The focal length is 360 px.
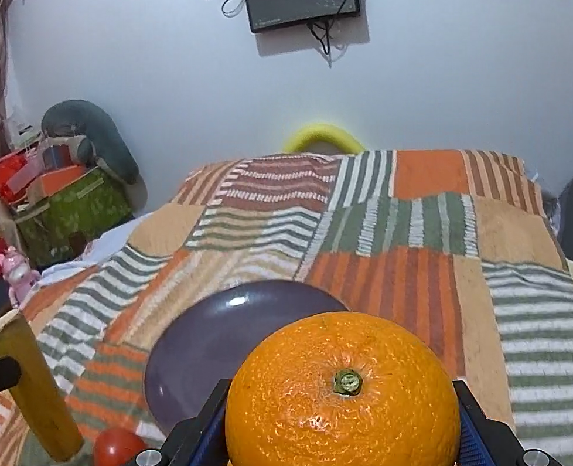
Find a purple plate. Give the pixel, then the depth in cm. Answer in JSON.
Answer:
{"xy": [210, 344], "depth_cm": 32.4}

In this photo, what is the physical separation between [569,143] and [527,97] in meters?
0.261

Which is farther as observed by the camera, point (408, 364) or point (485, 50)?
point (485, 50)

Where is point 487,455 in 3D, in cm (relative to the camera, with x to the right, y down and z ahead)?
(4.4, 4.8, 5.9)

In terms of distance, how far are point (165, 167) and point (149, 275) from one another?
1255mm

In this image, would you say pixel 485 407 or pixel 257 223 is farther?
pixel 257 223

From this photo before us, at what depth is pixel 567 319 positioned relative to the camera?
0.827ft

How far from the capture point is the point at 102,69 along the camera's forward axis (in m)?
1.449

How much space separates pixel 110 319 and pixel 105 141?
1357 millimetres

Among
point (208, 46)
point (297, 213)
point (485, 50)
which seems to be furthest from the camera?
point (208, 46)

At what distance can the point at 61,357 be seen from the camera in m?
0.349

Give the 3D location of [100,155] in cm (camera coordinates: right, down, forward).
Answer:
(-86.8, -39.1, 151.1)

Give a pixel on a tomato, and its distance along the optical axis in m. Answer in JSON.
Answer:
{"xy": [116, 446], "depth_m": 0.202}

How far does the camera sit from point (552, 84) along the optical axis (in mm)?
993

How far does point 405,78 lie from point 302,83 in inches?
14.86

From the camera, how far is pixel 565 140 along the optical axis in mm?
1068

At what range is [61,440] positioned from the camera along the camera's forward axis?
187 millimetres

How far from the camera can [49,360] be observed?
0.352 metres

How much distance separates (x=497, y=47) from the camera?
3.318 feet
